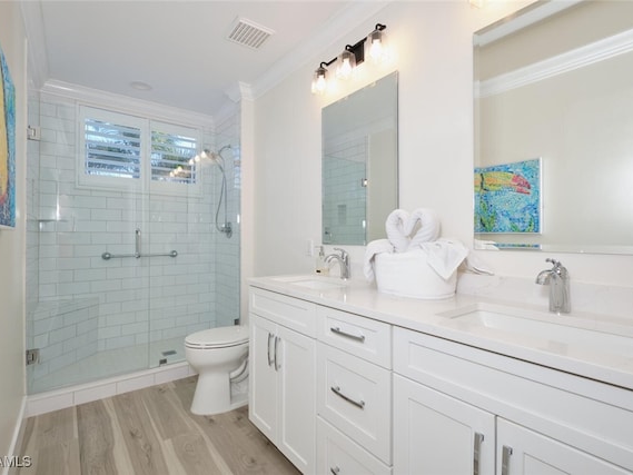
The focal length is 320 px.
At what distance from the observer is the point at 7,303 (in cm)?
150

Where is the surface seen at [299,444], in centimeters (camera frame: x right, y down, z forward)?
(-7, 91, 141)

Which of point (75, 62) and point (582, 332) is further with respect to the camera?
point (75, 62)

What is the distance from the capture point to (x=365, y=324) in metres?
1.12

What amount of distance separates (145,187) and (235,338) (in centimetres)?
186

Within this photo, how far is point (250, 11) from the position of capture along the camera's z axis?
72.7 inches

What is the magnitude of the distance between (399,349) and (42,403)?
241cm

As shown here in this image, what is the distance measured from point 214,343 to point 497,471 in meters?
1.67

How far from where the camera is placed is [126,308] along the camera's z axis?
2.95 metres

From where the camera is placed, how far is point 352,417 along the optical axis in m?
1.16

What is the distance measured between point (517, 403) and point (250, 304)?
4.45 feet

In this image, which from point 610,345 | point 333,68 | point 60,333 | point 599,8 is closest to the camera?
point 610,345

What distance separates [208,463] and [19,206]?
1.78 meters

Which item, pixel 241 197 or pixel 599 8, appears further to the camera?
pixel 241 197

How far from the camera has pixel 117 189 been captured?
296cm

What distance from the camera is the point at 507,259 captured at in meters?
1.25

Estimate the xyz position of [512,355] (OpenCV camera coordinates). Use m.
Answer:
(0.45, 0.27, 0.75)

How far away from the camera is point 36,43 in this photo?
2.03 m

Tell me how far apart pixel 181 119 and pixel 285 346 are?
2.74m

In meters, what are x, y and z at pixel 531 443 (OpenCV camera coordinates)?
(0.48, 0.46, 0.73)

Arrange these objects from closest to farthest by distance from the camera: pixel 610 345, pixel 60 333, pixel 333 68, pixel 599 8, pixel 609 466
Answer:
1. pixel 609 466
2. pixel 610 345
3. pixel 599 8
4. pixel 333 68
5. pixel 60 333

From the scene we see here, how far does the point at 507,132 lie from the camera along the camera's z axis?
1.29 meters

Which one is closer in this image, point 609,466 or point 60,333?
point 609,466
